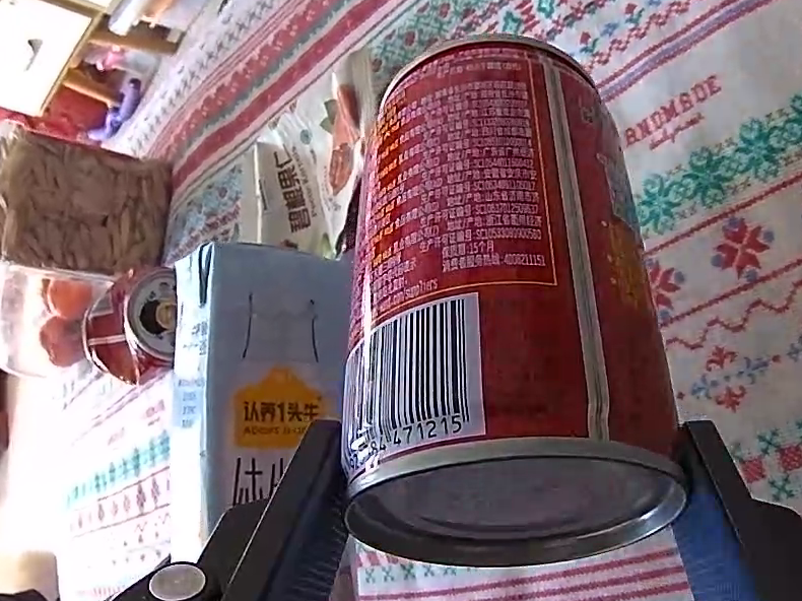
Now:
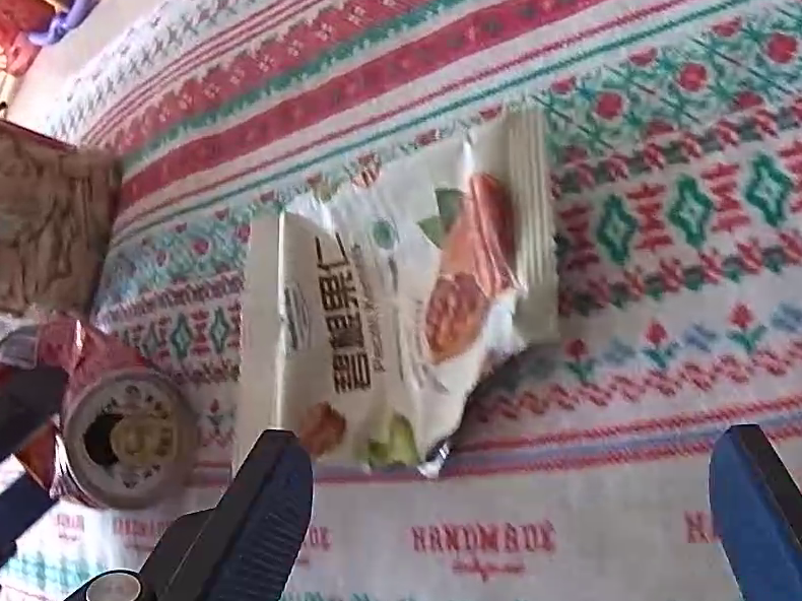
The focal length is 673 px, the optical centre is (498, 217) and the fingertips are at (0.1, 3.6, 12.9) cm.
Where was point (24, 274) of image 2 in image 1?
[112, 244]
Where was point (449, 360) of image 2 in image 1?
[340, 191]
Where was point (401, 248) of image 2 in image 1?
[314, 140]
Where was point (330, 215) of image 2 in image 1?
[278, 136]
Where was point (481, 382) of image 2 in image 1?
[354, 195]
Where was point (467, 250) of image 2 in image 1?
[345, 126]
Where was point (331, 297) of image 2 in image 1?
[284, 182]
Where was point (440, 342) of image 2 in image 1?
[335, 183]
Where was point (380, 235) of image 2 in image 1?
[304, 137]
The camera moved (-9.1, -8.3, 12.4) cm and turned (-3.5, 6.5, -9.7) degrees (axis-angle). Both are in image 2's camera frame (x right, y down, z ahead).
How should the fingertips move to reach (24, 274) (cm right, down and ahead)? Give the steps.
Match in image 1: (112, 244)
Lens distortion: too large to triangulate
Depth ≈ 26.2 cm
Right of the camera ≈ -22.5 cm
Down from the camera ≈ 2.7 cm
From the fingertips = (right, down, depth) - fingertips = (-22.5, 2.7, 26.2) - (0.1, 3.6, 12.9) = (-22.6, -0.9, 13.3) cm
Between the fingers? no
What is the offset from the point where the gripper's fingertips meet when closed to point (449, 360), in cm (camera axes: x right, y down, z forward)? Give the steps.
Match in image 1: (340, 191)
Lens distortion: small
With the camera's turn undone = (340, 191) rotated by (3.5, -6.5, 9.7) degrees = (267, 114)
Disparity in y = 114 - 360 = -246 px
Pixels from centre = 114 - 217 = -103 px
Depth = (focal length · move down - pixels from centre · move ahead) / disparity = (673 · (-8.3) - (-103) · 12.4) / (-246) = (-5585.9 - (-1277.2)) / (-246) = -4308.7 / (-246) = 17.5 cm
Right of the camera = (x - centre x) · depth / focal length = (449 - 498) · 17.5 / 673 = -1.3 cm
Down from the camera = (y - centre y) · depth / focal length = (360 - 217) · 17.5 / 673 = 3.7 cm
From the fingertips = (right, down, depth) - fingertips = (-1.3, 3.7, 17.5) - (0.1, 3.6, 12.9) = (-1.4, 0.1, 4.6) cm
Between the fingers? no
